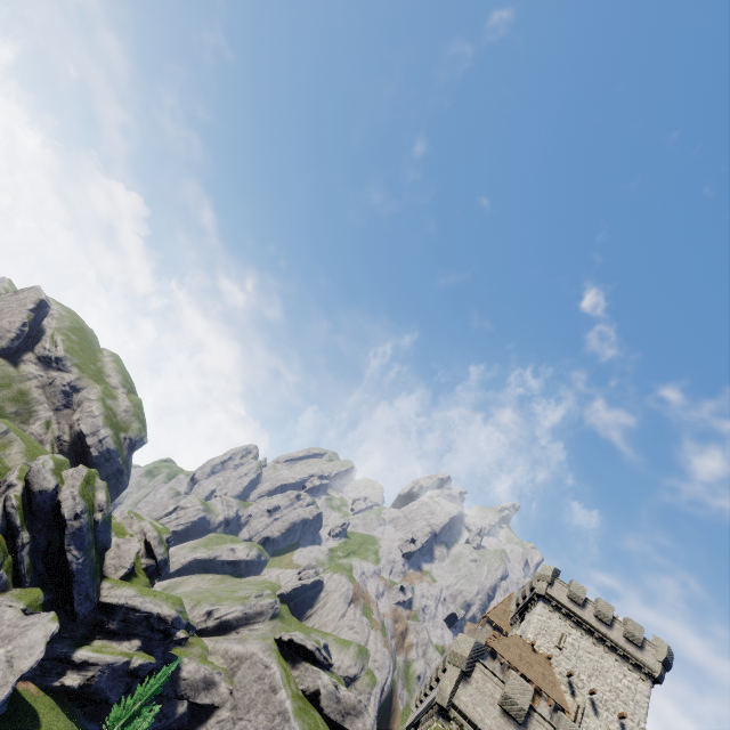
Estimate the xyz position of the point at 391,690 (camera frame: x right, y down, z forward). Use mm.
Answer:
(5494, 66747, 74812)

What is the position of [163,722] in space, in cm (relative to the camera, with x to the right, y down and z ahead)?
(-2599, 4617, 4712)

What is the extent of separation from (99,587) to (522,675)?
4788cm

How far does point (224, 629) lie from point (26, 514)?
129ft

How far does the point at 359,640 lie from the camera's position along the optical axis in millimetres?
76312

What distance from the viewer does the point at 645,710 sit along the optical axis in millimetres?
30438

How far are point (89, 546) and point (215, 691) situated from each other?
2773cm

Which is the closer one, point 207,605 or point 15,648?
point 15,648

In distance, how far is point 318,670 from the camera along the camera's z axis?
5541cm

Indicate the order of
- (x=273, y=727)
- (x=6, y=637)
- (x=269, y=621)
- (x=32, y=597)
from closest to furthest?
1. (x=6, y=637)
2. (x=32, y=597)
3. (x=273, y=727)
4. (x=269, y=621)

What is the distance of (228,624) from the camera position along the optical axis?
64.3 m

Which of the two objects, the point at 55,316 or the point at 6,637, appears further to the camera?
the point at 55,316

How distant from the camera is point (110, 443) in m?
64.1

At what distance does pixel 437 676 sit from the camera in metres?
25.6

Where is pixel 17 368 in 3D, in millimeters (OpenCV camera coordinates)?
(-59146, 680, 62156)

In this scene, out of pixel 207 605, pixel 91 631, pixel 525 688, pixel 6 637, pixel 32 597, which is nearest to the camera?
pixel 525 688

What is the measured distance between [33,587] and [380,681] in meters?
62.4

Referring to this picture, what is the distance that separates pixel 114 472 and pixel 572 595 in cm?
7306

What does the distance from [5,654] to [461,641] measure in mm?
41714

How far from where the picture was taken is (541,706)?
28.7 metres

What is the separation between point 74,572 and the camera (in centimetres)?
4125

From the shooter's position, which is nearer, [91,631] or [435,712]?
[435,712]

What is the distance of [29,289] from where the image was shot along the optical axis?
68.5 m
